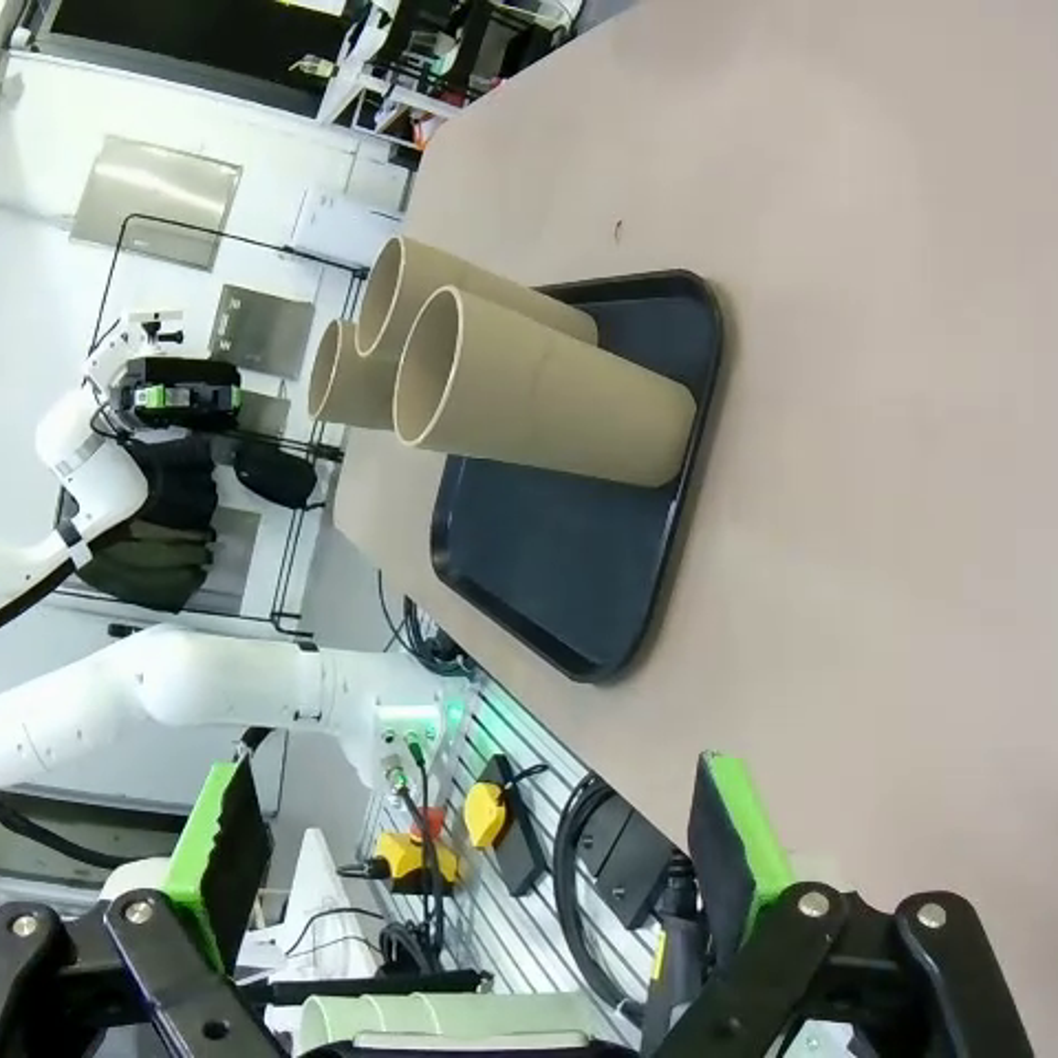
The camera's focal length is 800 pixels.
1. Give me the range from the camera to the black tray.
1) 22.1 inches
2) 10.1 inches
1
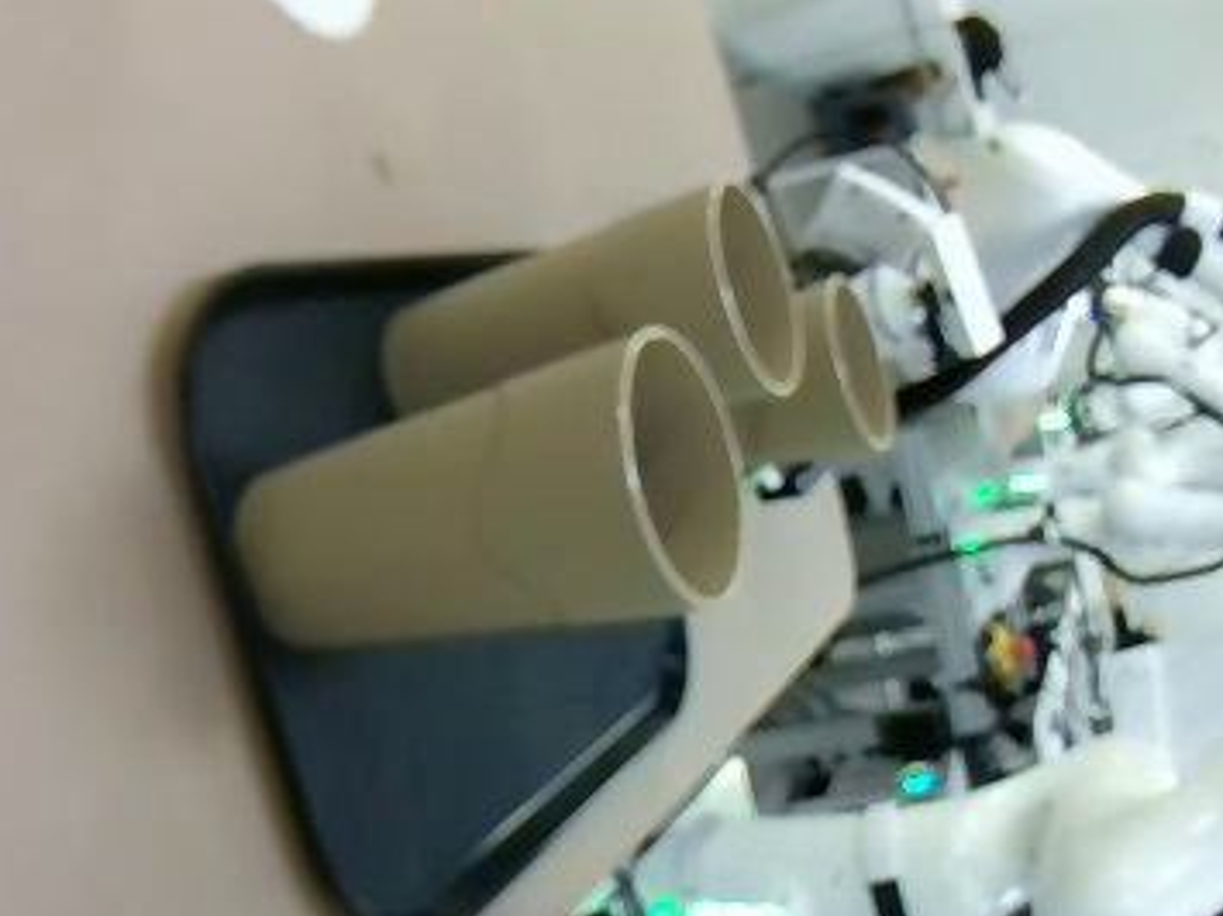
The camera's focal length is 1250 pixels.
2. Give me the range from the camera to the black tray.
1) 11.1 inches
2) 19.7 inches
2
